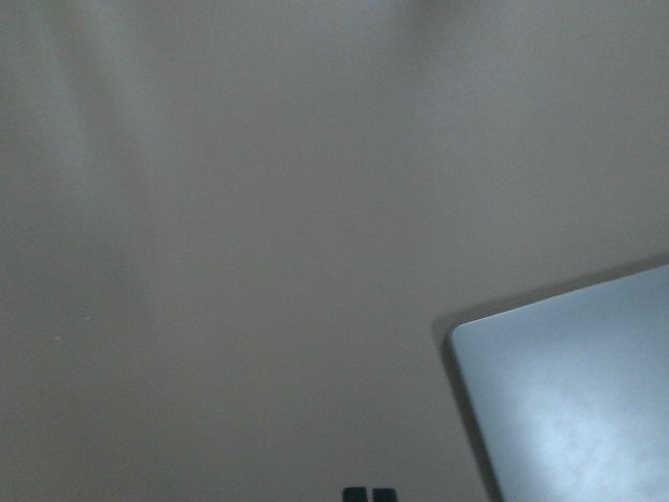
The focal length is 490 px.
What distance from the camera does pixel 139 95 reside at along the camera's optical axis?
1.178 ft

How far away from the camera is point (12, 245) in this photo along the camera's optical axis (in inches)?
13.50

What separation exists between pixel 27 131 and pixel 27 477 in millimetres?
242

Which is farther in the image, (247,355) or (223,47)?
(223,47)

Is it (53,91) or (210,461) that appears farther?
(53,91)

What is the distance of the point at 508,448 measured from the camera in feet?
1.099

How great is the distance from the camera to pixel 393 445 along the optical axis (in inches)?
13.24

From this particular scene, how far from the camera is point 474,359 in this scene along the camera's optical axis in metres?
0.342

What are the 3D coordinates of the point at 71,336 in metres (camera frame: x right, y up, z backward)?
(-0.183, -0.057, -0.337)

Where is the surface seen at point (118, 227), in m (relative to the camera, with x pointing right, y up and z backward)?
(-0.154, 0.019, -0.347)

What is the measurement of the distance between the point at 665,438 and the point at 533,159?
21.6cm

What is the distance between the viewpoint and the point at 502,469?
33.4 centimetres

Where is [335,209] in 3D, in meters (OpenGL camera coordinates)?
(0.000, 0.032, -0.354)

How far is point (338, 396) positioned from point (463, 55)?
0.892ft

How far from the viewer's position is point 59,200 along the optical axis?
34.8cm

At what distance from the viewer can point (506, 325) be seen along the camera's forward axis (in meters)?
0.344

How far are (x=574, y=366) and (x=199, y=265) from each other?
10.73 inches

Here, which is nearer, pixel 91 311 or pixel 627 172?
pixel 91 311

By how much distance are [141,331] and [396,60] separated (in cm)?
27.3

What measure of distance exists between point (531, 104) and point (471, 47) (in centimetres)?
6.3

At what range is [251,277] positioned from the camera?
13.63 inches
